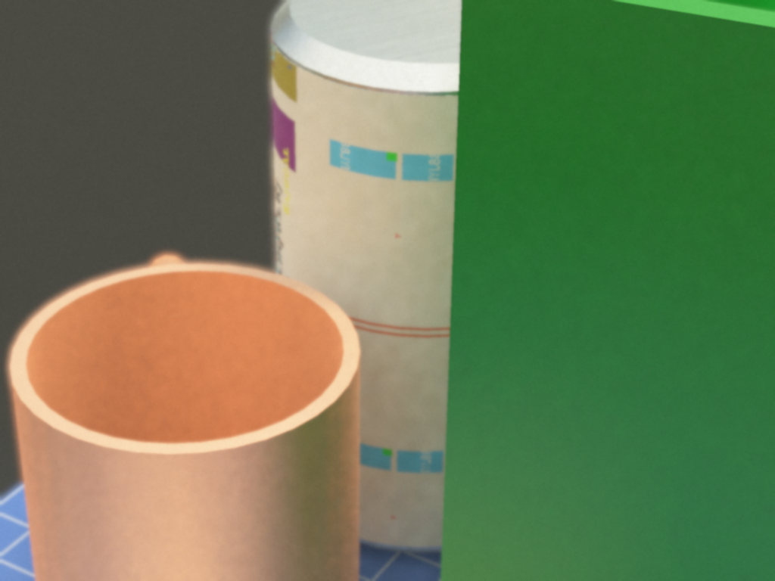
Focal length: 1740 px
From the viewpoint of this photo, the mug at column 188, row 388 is 374 millimetres away.
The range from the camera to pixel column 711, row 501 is 273 millimetres.
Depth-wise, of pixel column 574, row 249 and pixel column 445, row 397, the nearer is pixel column 574, row 249.
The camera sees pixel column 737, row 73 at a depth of 238 millimetres.
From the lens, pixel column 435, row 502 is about 390 millimetres away.
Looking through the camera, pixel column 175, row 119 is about 2702 millimetres away.
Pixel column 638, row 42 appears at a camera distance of 241 millimetres.
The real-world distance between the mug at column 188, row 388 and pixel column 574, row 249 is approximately 136 millimetres.
